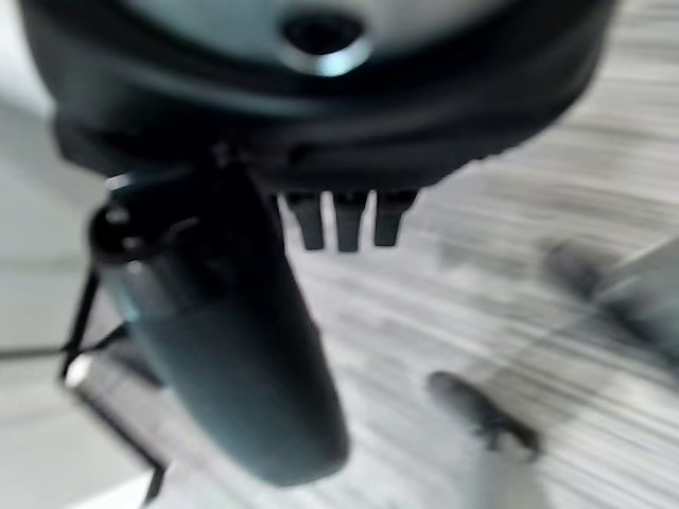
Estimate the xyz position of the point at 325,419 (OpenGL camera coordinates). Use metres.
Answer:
(-0.003, -0.032, -0.066)

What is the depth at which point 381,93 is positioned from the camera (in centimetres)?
4.8

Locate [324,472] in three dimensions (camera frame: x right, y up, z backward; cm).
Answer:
(-0.3, -4.5, -6.9)

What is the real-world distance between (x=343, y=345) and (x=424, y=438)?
235 millimetres

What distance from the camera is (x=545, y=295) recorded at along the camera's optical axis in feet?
1.755

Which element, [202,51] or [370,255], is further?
[370,255]

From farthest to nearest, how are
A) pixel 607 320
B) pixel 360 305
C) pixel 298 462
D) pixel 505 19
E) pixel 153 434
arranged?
pixel 153 434, pixel 360 305, pixel 607 320, pixel 298 462, pixel 505 19

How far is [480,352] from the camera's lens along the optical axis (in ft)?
1.869

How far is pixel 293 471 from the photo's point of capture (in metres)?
0.064

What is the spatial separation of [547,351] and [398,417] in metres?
0.294

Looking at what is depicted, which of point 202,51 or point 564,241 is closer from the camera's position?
point 202,51

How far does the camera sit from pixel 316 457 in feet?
0.215

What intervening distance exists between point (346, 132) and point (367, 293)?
0.641m

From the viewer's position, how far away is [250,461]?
62 mm

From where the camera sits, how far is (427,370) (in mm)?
609

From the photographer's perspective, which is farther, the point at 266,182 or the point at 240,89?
the point at 266,182

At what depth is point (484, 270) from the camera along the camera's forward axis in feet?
1.905

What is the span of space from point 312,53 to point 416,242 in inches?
24.45

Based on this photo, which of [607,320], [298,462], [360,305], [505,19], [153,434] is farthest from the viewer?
[153,434]

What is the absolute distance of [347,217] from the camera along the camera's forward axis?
132 millimetres

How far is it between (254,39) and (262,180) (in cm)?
2.7

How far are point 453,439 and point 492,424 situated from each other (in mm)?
82

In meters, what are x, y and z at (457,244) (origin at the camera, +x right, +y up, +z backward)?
(0.227, 0.040, -0.607)
